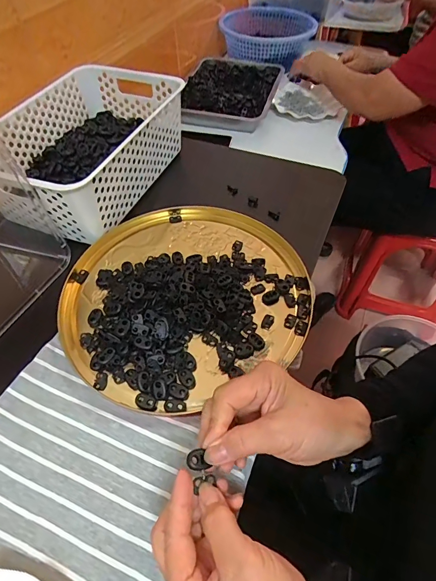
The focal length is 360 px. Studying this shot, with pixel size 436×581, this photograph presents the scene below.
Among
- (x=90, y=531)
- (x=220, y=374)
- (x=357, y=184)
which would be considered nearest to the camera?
(x=90, y=531)

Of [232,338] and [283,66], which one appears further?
[283,66]

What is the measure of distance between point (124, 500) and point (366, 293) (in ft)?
3.54

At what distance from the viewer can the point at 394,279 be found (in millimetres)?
1461

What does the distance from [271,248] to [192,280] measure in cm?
12.6

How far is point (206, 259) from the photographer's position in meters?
0.48

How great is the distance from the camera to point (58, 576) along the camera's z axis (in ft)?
0.93

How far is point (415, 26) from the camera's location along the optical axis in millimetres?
1396

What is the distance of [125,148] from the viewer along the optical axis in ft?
1.59

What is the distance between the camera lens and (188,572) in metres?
0.23

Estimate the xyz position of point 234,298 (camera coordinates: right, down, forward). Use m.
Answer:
(0.019, 0.010, 0.430)

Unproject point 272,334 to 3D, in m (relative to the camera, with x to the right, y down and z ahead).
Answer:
(0.062, 0.050, 0.413)

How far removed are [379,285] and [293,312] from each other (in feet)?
3.86

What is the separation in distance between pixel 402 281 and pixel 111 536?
1.45 metres

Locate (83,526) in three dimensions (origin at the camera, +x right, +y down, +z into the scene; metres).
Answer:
(-0.112, 0.197, 0.303)

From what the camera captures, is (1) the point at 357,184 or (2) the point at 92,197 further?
(1) the point at 357,184

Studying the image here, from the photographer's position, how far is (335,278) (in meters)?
1.58

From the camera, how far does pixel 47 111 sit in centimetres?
58.6

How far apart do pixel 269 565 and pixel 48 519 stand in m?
0.20

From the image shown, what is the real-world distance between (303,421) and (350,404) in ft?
0.19

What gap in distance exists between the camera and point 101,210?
0.48 metres

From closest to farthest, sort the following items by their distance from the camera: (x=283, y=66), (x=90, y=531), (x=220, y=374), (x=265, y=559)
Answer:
(x=265, y=559) → (x=90, y=531) → (x=220, y=374) → (x=283, y=66)
